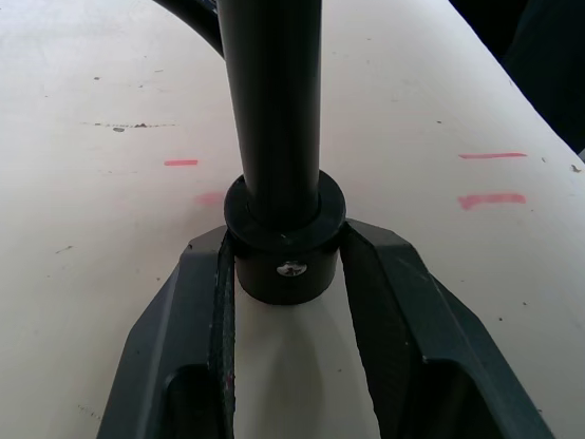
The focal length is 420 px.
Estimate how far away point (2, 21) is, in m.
0.204
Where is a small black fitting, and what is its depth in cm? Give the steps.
Position in the image: (285, 266)
Edge pixels: (233, 242), (338, 235)
Apparent span = sqrt((338 - 233)**2 + (242 - 235)**2) = 105 px
Actual span ~ 2.2 cm
Distance = focal length * actual span / apparent span = 420 * 2.2 / 105 = 8.8 cm
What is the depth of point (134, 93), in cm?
16.3
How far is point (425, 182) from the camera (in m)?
0.133
